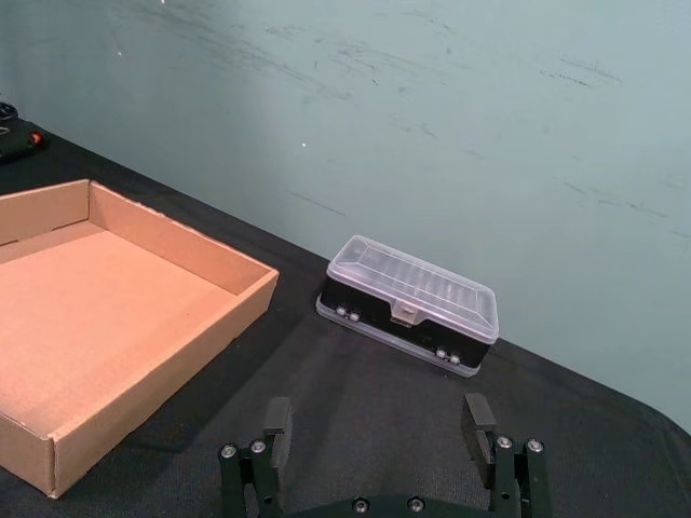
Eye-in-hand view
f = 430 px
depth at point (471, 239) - 691 mm
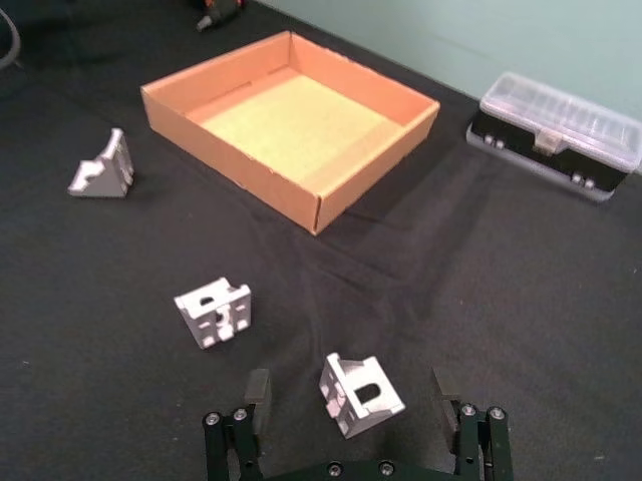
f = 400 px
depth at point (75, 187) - 301 mm
